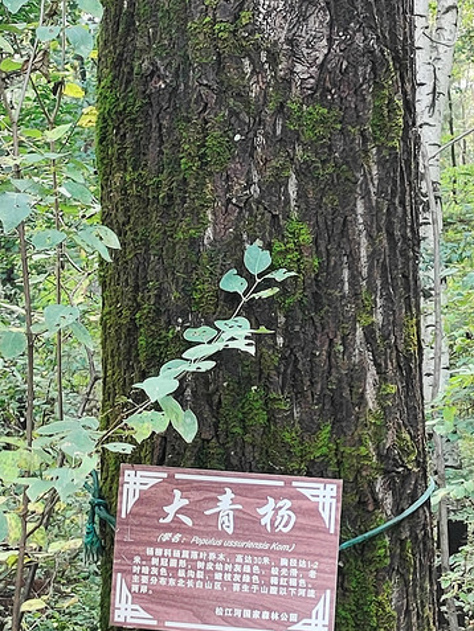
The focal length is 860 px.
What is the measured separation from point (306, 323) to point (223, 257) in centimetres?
17

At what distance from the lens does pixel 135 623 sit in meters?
1.38

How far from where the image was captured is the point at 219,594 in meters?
1.34

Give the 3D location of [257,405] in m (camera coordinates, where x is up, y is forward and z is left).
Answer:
(-0.14, 1.36, -0.03)

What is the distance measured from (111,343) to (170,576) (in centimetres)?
40

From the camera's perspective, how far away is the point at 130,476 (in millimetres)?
1406

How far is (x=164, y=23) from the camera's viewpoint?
143cm

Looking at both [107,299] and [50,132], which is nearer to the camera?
[50,132]

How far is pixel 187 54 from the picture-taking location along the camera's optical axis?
140 cm

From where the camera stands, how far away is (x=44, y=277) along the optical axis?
2433 millimetres

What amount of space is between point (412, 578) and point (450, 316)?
4126mm

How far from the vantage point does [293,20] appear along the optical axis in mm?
1369

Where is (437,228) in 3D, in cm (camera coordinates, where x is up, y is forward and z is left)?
(30, 292, -69)

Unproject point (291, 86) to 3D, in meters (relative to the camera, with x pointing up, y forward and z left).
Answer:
(0.37, 1.37, -0.09)

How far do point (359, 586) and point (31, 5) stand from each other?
13.5ft

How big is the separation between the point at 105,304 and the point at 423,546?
0.68m

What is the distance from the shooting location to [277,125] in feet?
4.50

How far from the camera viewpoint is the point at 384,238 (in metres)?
1.41

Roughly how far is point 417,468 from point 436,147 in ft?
11.8
